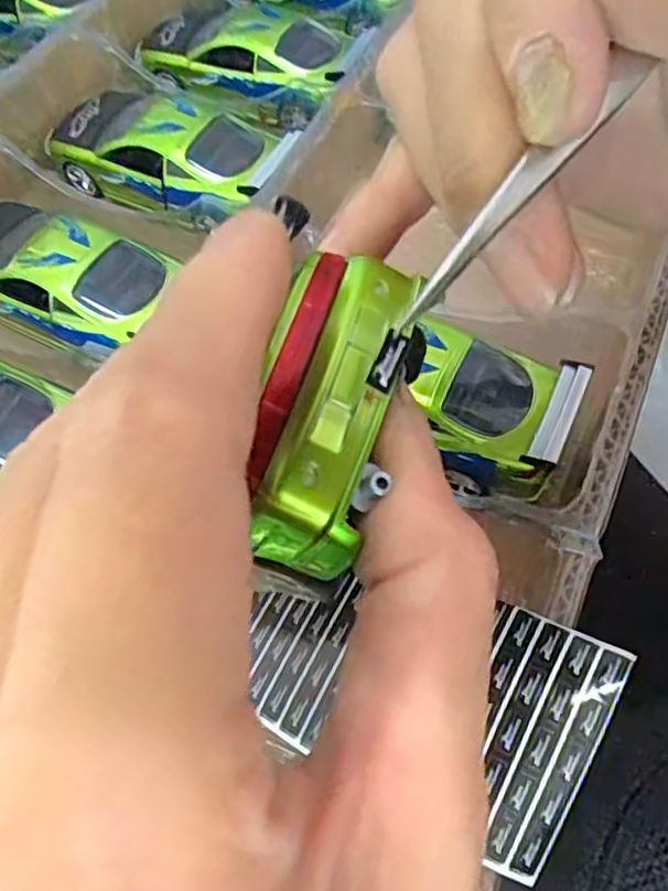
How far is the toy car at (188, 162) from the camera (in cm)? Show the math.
Opposite edges: (47, 138), (278, 164)
Physical span ≈ 10.7 cm
Span in the image = √((278 − 47)² + (164 − 138)²) = 232 px
Focal length ≈ 690 px
Depth = focal length × physical span / span in the image = 690 × 10.7 / 232 = 31.8 cm
